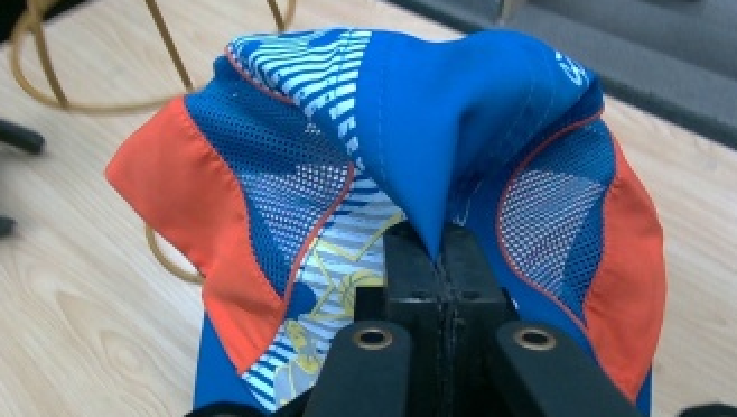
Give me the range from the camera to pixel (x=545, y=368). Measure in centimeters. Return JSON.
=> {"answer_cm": 6.3}
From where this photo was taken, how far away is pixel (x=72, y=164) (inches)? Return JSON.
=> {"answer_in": 18.3}
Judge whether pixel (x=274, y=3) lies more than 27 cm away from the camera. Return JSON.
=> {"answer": true}
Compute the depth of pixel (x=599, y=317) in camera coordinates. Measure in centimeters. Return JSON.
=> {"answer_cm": 13.3}
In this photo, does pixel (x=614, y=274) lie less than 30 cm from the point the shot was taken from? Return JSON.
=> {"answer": true}
